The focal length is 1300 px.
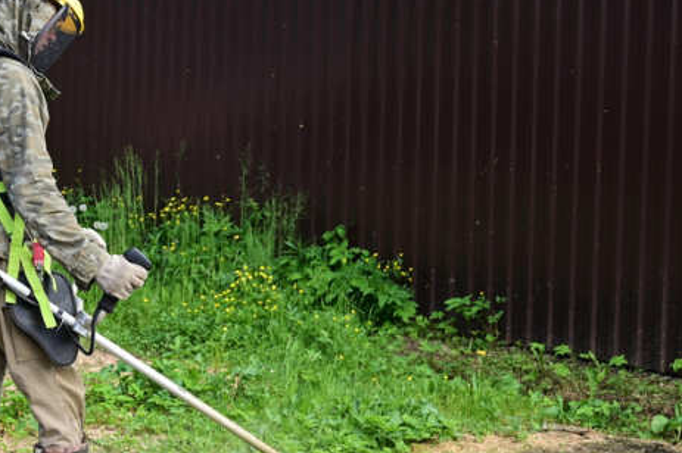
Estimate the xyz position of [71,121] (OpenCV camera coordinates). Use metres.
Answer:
(-2.30, -0.90, 11.04)

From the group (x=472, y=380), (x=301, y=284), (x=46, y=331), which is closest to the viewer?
(x=46, y=331)

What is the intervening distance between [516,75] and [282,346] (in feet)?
7.72

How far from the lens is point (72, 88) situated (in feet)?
36.1

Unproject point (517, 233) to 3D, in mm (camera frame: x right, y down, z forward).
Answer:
(1151, 45, 8550)

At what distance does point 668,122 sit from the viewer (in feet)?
26.2

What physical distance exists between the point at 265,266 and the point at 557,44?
102 inches

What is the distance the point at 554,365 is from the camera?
8045 mm

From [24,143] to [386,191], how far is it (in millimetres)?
5119

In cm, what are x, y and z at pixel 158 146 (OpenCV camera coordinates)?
(-148, -65, 1049)

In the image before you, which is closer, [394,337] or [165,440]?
[165,440]

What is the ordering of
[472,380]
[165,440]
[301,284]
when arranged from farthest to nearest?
[301,284] → [472,380] → [165,440]

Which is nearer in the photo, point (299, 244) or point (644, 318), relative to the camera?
point (644, 318)

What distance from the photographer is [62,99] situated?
11055 mm

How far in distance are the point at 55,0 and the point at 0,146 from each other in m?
0.58

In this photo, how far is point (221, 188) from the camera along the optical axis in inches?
397

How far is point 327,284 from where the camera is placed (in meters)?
8.99

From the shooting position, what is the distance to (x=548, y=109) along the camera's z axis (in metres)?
8.42

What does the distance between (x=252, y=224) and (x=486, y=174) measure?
2.00 m

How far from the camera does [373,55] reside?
9266mm

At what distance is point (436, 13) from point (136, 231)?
3026 mm

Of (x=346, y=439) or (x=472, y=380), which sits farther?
(x=472, y=380)

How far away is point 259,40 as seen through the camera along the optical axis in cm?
985
